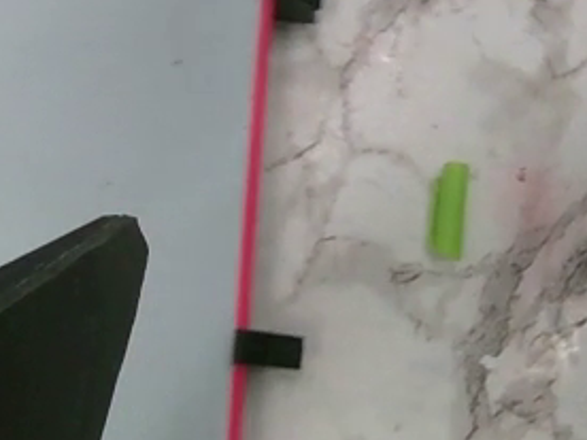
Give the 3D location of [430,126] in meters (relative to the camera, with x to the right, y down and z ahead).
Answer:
(0.061, -0.042, 0.367)

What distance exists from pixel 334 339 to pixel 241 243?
0.059 metres

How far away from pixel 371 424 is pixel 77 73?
17.7 cm

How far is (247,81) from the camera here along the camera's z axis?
335mm

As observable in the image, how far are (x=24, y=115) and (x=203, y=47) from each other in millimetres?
72

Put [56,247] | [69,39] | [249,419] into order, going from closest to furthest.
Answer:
[56,247] → [69,39] → [249,419]

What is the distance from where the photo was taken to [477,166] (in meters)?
0.363

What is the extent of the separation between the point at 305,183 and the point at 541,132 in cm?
10.9

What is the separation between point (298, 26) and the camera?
374 mm

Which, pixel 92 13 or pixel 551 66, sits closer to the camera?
pixel 92 13

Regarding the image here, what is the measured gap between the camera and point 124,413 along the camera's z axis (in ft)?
0.982

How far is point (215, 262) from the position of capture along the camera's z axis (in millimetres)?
321

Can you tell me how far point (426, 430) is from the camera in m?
0.344

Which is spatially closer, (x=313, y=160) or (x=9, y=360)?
(x=9, y=360)

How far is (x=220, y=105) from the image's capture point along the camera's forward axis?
1.075 ft

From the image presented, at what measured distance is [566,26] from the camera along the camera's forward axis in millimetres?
375

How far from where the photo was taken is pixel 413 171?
0.363 metres

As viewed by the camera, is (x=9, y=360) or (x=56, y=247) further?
(x=56, y=247)

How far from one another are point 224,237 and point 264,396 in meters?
0.070

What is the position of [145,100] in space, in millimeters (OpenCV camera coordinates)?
(-53, -44, 313)

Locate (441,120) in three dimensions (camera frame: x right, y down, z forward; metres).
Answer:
(0.066, -0.045, 0.367)

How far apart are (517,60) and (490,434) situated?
16.6cm

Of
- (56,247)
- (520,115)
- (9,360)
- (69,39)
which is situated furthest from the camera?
(520,115)
